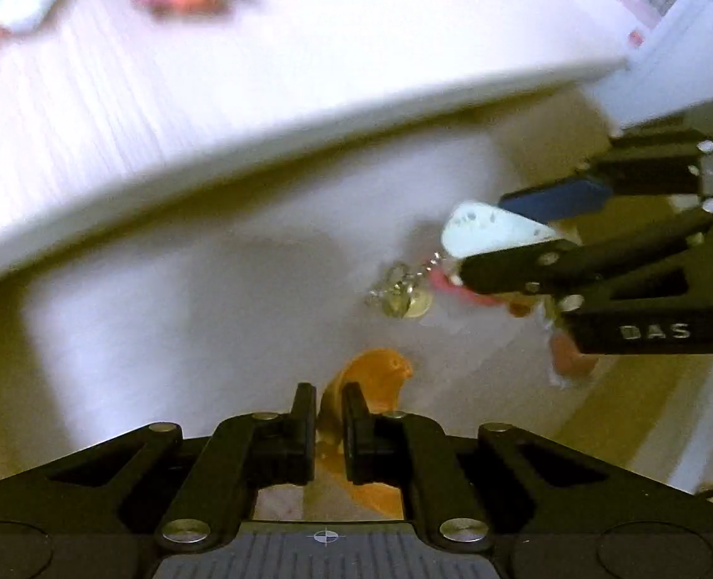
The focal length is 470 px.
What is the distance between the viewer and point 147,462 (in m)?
0.075

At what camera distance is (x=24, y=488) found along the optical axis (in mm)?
57

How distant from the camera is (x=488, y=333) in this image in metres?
0.272

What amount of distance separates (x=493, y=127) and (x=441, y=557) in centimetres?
33.4

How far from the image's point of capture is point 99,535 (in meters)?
0.052

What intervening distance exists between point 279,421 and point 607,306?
10.1 cm

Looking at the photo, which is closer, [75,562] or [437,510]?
[75,562]

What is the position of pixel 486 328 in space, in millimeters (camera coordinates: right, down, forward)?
(79, 23, 274)

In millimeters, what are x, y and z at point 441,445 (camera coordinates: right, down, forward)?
(17, 31, 87)

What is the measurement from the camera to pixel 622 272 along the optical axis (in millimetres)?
133

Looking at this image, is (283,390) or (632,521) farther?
(283,390)

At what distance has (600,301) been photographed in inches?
5.17

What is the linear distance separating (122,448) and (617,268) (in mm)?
148

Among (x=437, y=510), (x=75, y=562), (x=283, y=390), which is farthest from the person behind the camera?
(x=283, y=390)

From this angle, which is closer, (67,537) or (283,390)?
(67,537)

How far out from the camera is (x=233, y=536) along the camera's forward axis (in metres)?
0.059

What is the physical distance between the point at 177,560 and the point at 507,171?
1.094ft

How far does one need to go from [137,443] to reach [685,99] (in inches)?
14.91

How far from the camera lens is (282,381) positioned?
0.723 feet

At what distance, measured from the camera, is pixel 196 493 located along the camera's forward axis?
0.068 m

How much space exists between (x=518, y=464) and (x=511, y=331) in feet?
0.699

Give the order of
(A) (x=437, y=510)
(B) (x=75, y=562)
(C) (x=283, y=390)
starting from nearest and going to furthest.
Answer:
1. (B) (x=75, y=562)
2. (A) (x=437, y=510)
3. (C) (x=283, y=390)

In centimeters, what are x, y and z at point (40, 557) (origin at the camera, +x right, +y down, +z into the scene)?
(-4.2, 3.7, 4.4)
